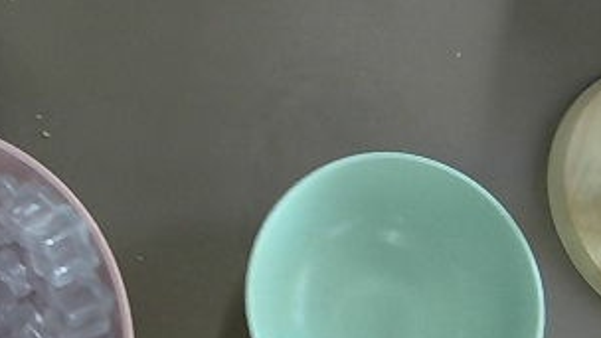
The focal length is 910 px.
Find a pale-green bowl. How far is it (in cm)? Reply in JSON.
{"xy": [394, 279], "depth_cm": 45.8}
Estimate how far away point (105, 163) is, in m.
0.47
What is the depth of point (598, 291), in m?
0.47
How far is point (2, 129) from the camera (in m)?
0.47
